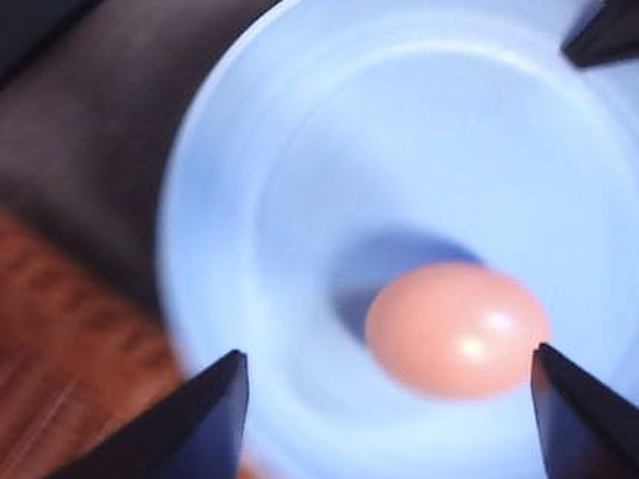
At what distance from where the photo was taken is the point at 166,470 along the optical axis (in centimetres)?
9.2

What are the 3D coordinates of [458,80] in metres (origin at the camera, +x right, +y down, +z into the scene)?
(0.054, -0.062, 0.267)

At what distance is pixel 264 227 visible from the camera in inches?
10.30

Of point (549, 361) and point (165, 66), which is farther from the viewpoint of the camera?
point (165, 66)

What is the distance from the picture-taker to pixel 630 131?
0.26 meters

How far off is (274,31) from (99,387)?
0.14 metres

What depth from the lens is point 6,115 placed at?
0.30m

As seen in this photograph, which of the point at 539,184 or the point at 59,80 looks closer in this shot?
the point at 539,184

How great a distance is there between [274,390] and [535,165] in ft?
0.43

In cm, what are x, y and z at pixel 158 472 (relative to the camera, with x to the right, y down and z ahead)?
(-1.9, 2.8, 9.0)

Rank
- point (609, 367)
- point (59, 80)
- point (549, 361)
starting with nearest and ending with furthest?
point (549, 361)
point (609, 367)
point (59, 80)

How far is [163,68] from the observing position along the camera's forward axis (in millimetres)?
312

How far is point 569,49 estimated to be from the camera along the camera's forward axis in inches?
9.59

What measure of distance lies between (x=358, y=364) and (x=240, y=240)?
0.203ft

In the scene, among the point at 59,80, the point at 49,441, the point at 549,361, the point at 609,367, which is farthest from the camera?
the point at 59,80

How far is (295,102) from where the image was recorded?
0.860 feet

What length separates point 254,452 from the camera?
0.22 m

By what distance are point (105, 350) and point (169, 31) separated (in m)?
0.15

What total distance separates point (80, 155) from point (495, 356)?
0.19 m

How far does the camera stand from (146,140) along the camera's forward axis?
12.09 inches

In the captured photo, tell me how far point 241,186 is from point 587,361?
0.467 feet

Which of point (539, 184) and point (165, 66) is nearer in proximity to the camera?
point (539, 184)

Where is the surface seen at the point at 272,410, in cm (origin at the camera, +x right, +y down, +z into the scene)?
(-1.5, 5.7, 24.1)
